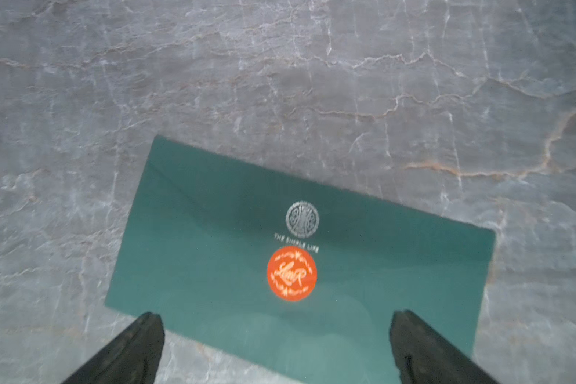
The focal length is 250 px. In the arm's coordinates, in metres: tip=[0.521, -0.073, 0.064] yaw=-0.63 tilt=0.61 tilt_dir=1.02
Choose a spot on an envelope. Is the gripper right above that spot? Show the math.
Envelope: at (276, 265)
Spot straight below the gripper: (281, 282)
Error right in the picture: about -0.003 m
Error up in the picture: about 0.010 m
Picture right, in the arm's axes = (cos(yaw), sin(yaw)) = (cos(-0.63), sin(-0.63)) = (0.808, -0.589)
Picture up, in the arm's axes = (-sin(yaw), cos(yaw)) = (0.589, 0.808)
Move = error right * picture right + error up * picture up = -0.003 * (0.808, -0.589) + 0.010 * (0.589, 0.808) = (0.003, 0.010) m
Goal = tip + move = (0.521, -0.073) + (0.003, 0.010) = (0.524, -0.063) m
Length of the move = sqrt(0.003^2 + 0.010^2) = 0.010 m
Lined up (within 0.02 m)? 0.010 < 0.02, so yes
